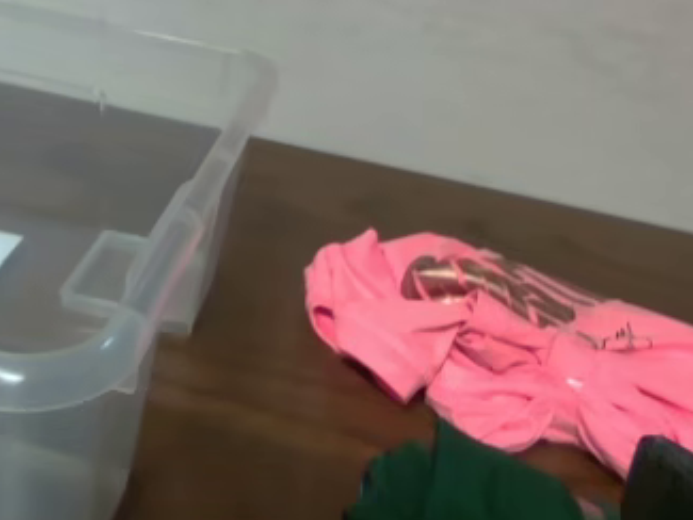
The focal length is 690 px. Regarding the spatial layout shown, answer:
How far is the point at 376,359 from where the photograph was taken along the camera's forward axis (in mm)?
351

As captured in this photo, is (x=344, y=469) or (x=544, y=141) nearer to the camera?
(x=344, y=469)

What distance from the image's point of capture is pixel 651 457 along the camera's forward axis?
0.09m

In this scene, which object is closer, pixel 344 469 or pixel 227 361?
pixel 344 469

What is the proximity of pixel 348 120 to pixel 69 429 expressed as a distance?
470 millimetres

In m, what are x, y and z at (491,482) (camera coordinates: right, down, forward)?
(0.052, 0.081, 0.261)

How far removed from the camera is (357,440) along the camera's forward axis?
34.1 cm

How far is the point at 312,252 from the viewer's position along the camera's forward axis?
478mm

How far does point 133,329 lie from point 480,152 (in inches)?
19.15

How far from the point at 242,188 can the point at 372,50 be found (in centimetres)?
16.2

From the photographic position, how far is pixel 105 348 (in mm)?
168

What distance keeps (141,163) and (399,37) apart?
26.9 centimetres

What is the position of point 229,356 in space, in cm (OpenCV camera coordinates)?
(-6.4, 5.2, 37.1)

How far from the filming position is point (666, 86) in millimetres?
583

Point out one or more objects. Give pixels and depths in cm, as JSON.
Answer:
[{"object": "green garment", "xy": [502, 516], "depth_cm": 25.1}]

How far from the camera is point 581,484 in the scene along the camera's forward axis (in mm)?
346

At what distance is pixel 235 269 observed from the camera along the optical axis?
1.447ft
